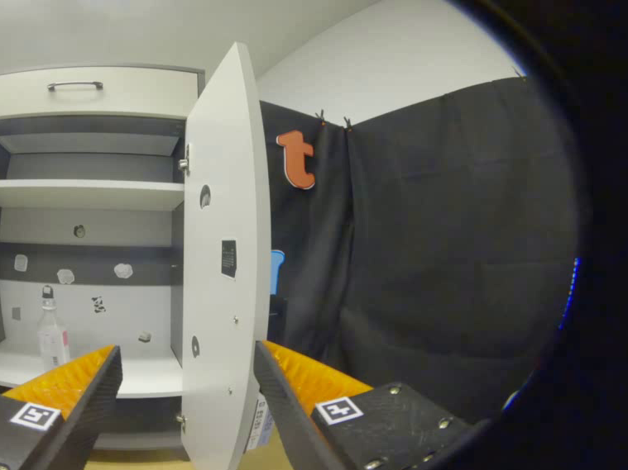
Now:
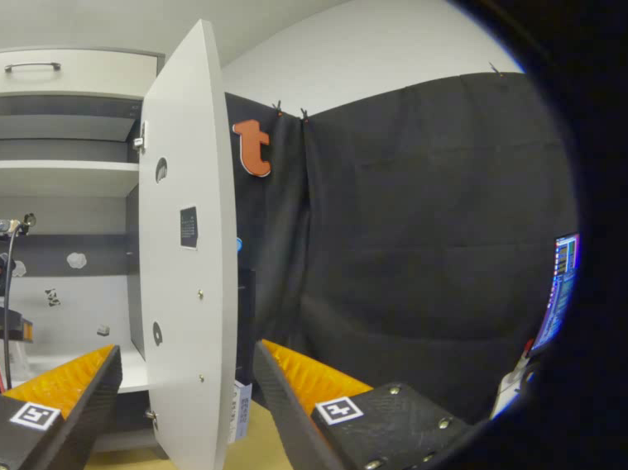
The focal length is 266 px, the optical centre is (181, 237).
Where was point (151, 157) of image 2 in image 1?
[195, 179]
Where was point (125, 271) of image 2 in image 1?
[169, 282]
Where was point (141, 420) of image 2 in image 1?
[171, 423]
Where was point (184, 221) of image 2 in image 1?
[224, 252]
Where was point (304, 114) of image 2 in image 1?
[347, 123]
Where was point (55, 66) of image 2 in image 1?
[98, 85]
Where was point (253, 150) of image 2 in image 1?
[297, 162]
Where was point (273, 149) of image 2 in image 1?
[317, 161]
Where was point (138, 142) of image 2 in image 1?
[183, 163]
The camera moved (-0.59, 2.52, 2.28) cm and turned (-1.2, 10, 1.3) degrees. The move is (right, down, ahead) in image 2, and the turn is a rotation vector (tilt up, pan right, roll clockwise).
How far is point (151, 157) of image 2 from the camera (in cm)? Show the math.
In image 1: (195, 179)
Lens distortion: too large to triangulate
Depth ~ 37.2 cm
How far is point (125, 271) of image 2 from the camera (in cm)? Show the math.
In image 1: (169, 282)
Lens distortion: small
With the camera's turn undone = (169, 282) rotated by (1.2, -10, -1.3) degrees = (123, 278)
Disparity in y = 278 - 271 = 7 px, too small to triangulate
Depth ~ 68.5 cm
